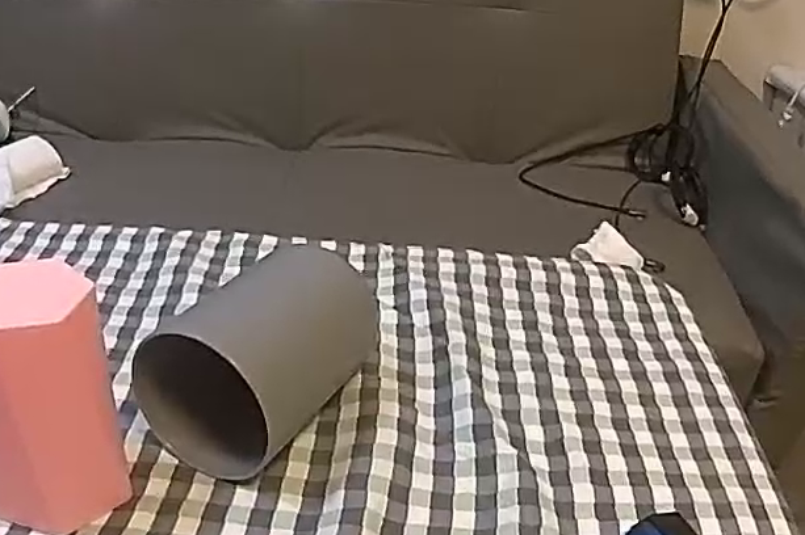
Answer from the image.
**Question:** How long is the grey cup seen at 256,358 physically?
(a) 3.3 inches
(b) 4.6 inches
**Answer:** b

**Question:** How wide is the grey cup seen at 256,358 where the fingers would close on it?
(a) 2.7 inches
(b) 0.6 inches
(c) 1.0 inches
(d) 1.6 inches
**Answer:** a

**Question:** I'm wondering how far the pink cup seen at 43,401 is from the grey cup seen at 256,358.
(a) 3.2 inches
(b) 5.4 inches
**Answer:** a

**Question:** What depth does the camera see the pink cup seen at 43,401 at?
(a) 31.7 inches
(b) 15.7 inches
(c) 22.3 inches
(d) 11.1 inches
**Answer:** d

